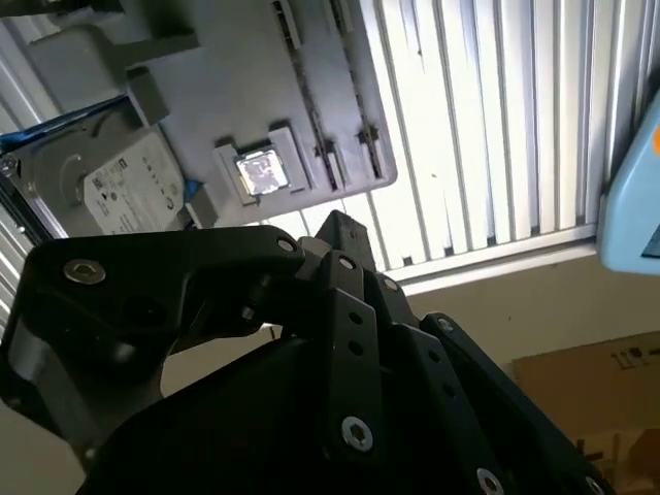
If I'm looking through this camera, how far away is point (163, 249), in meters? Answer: 0.086 m
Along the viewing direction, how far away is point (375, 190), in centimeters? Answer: 35.4 cm
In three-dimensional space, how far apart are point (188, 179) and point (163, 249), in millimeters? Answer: 274 mm
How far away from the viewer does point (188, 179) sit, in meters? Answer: 0.341 m
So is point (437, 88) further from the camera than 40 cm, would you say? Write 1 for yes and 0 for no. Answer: 0
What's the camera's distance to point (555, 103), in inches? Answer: 12.5 in
